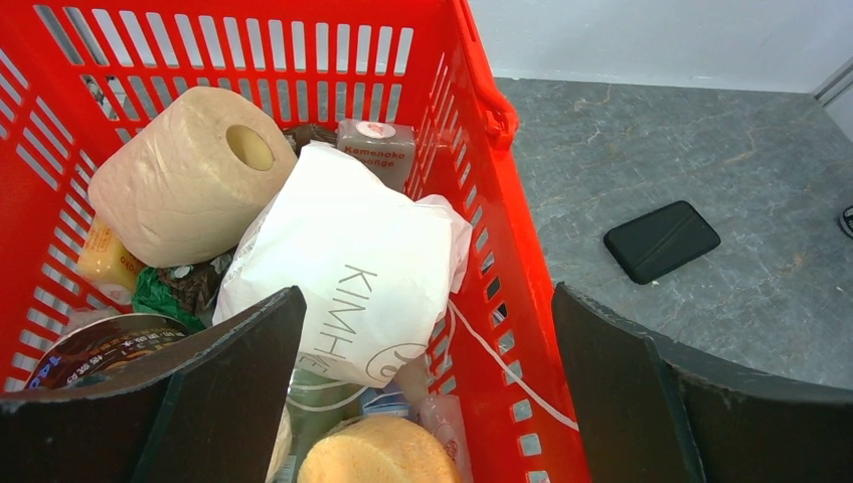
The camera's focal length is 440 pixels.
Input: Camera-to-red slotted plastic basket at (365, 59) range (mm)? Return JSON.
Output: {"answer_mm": 363}
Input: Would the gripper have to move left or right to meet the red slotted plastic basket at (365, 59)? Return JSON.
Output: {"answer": "left"}
